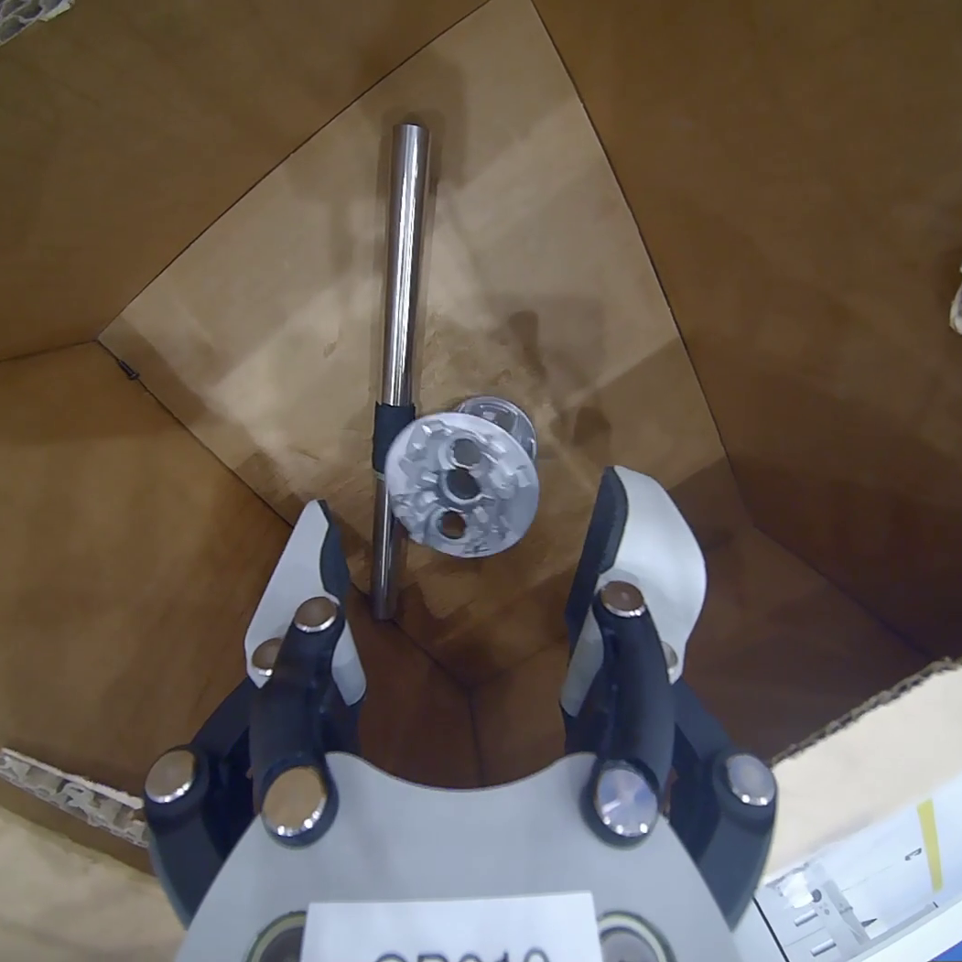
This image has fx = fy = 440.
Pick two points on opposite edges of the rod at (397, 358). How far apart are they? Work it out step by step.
Real size ≈ 22.2 cm
Endpoints: (381, 619), (413, 124)
Apparent size = √((413 - 381)² + (619 - 124)²) = 496 px
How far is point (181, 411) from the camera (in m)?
0.193
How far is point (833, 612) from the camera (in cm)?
18.3
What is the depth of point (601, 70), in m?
0.134
